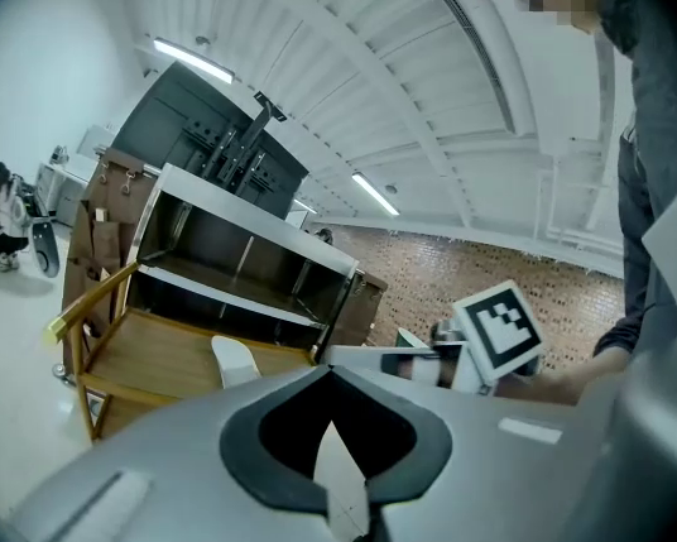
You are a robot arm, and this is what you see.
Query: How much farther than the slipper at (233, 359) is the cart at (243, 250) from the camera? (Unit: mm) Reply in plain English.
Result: Around 511 millimetres deeper.
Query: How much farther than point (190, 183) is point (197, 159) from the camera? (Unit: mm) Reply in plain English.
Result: Around 374 millimetres deeper.
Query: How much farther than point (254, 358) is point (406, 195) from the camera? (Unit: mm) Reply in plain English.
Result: Around 3198 millimetres deeper.
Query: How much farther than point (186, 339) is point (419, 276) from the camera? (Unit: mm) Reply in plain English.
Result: Around 3162 millimetres deeper.
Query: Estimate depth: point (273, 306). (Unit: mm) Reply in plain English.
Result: Depth: 721 millimetres.
